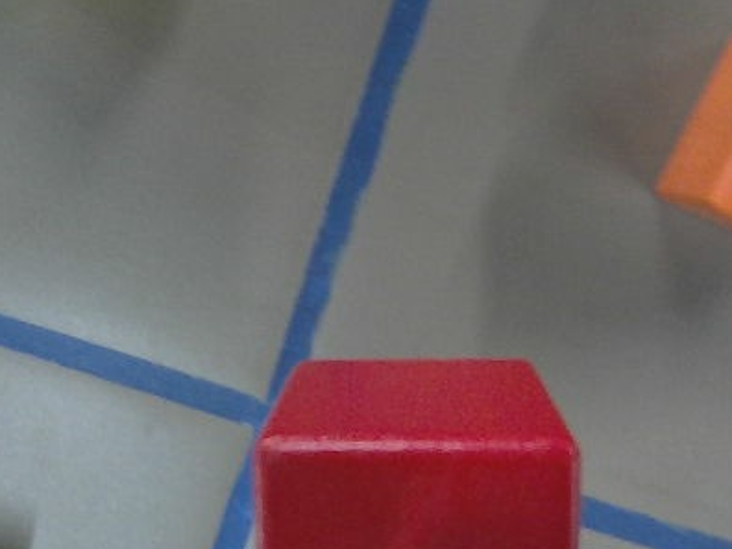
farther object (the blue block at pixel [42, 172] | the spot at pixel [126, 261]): Can't see any blue block.
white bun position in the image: Can't see any white bun.
the spot at pixel [540, 529] camera range (inches): 5.2
